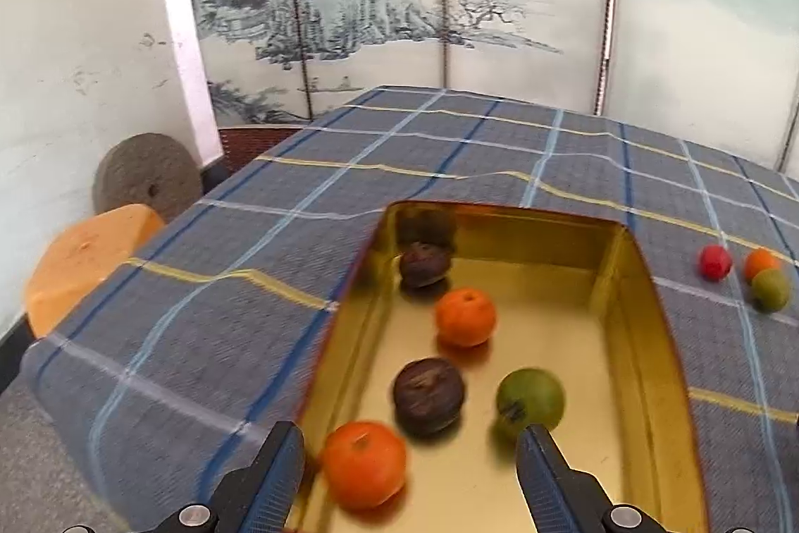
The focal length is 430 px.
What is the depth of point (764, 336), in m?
0.255
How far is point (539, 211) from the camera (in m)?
0.286
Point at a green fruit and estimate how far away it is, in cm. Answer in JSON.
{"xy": [531, 404], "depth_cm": 19.9}
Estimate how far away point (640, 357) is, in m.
0.236
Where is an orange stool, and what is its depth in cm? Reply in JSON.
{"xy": [89, 263], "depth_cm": 64.5}
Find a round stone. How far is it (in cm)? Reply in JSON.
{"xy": [147, 183], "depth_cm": 132.8}
